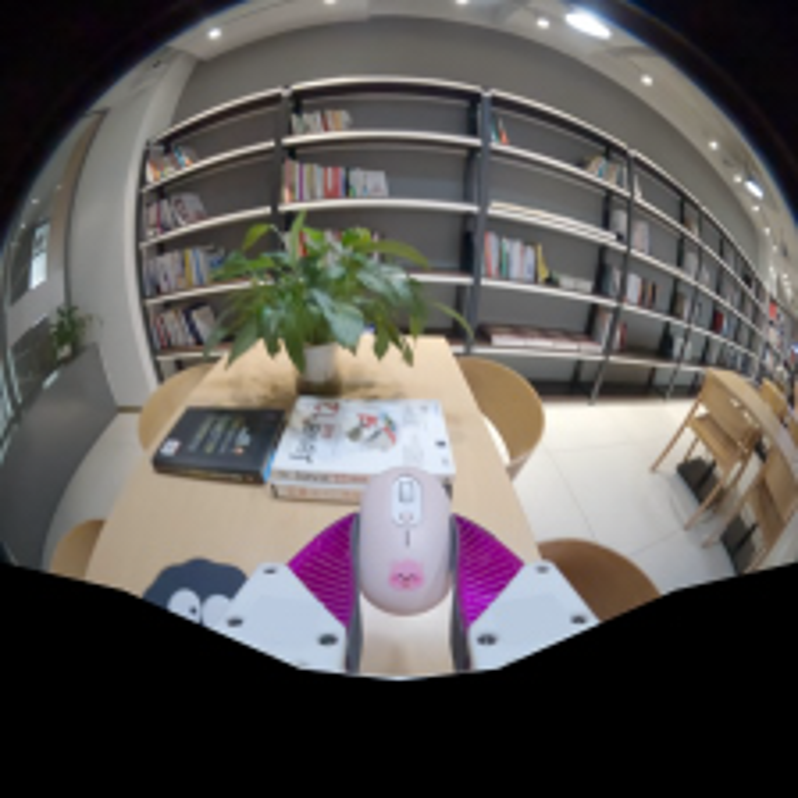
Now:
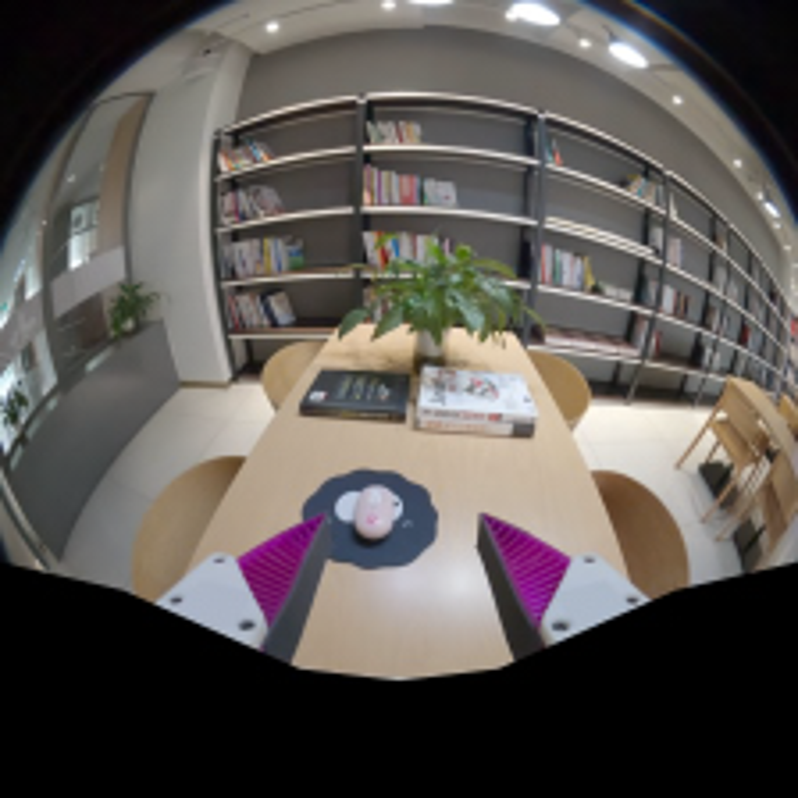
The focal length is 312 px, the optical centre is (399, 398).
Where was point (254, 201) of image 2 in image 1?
[176, 210]
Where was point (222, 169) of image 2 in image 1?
[148, 179]
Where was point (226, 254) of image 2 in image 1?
[151, 270]
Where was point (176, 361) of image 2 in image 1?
[112, 386]
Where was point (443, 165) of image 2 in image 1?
[373, 154]
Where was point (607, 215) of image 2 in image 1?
[561, 199]
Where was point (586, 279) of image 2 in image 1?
[538, 270]
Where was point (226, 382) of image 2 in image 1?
hidden
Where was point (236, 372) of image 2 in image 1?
hidden
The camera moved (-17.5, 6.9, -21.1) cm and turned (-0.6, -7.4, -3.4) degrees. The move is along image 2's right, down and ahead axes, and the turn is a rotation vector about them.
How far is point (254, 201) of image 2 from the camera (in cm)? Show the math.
Same point in image 1: (176, 210)
Lens distortion: too large to triangulate
Depth ≈ 167.1 cm
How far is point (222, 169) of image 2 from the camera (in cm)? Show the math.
Same point in image 1: (148, 179)
Lens distortion: too large to triangulate
Depth ≈ 148.5 cm
